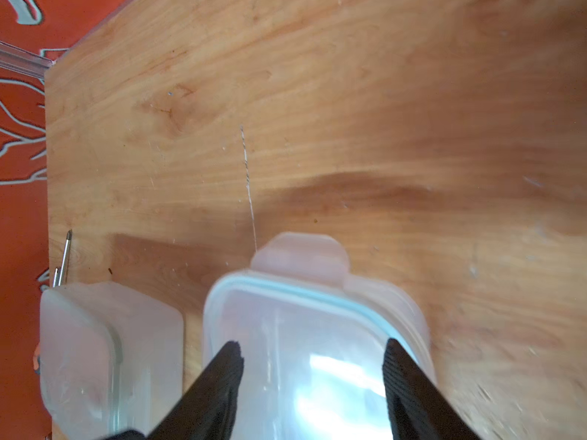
(1) fingertips to the lid at column 80, row 357, full move in tool frame pls
Report lengths in metres. Return JSON. Positive means right and down and forward.
Solution: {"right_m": -0.235, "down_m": 0.147, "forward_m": 0.099}
